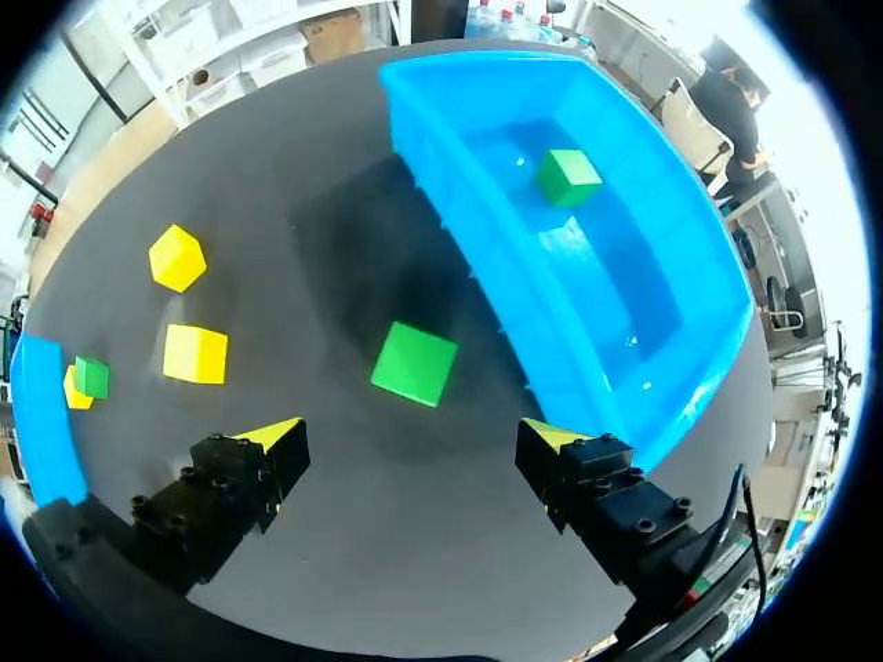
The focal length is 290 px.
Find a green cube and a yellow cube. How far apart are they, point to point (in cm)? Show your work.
Green cube: pixel (415, 362), depth ≈ 12.3 cm
Yellow cube: pixel (195, 357), depth ≈ 12.0 cm
Difference in the image plane ≈ 11.9 cm
Depth difference = 12.3 − 12.0 = 0.3 cm
Straight-line distance = √(difference in the image plane² + depth difference²) = √(11.9² + 0.3²) = 11.9 cm
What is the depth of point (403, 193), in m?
0.173
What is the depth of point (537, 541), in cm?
13.2
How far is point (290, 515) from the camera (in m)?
0.131
